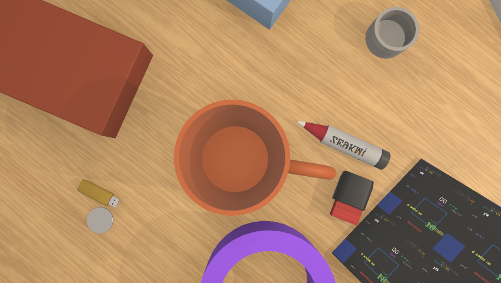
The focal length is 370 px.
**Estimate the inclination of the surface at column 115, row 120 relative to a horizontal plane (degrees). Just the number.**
90

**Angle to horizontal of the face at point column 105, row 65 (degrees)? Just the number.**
0

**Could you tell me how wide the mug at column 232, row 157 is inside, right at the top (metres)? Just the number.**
0.070

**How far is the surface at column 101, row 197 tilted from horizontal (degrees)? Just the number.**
1

